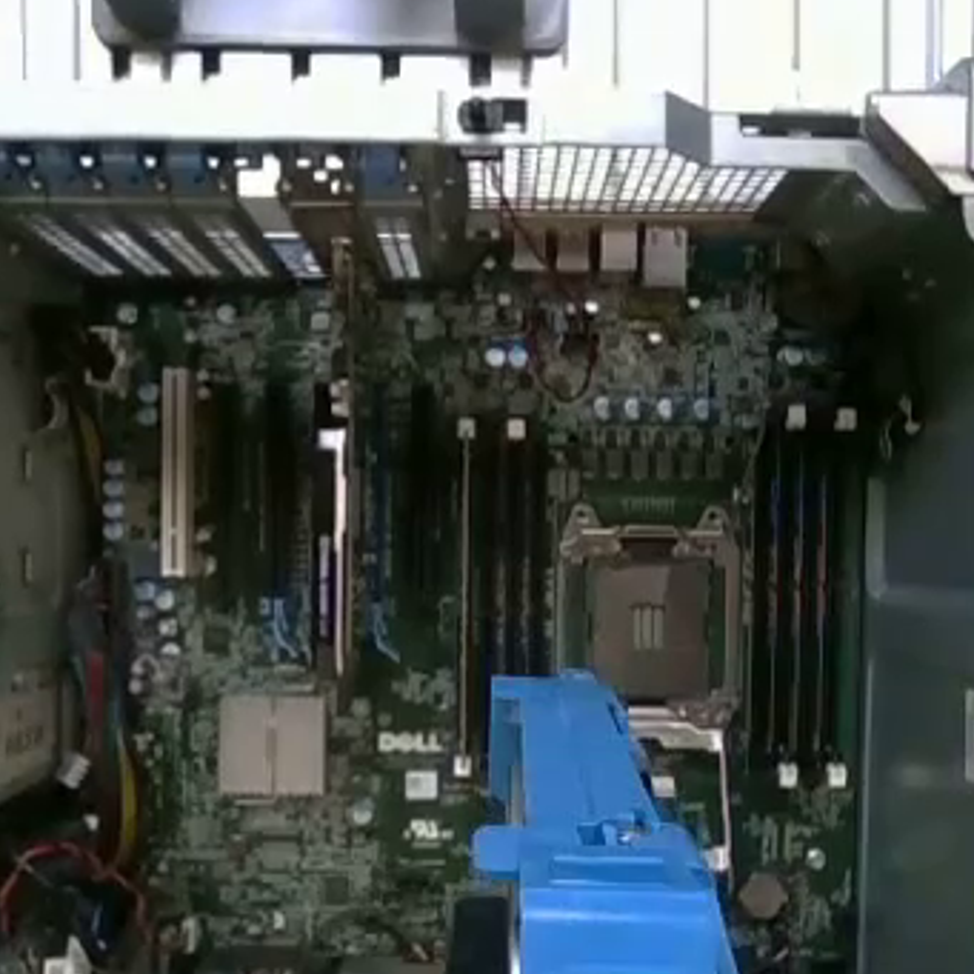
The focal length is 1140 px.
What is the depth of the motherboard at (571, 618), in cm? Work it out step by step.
Actual size ~ 30.9 cm
Edge pixels: (129, 618), (855, 618)
Size in the image = 855 - 129 = 726 px
Depth = focal length * actual size / size in the image = 1140 * 30.9 / 726 = 48.5 cm
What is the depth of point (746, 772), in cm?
48.7
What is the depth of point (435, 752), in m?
0.488
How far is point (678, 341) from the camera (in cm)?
48.0
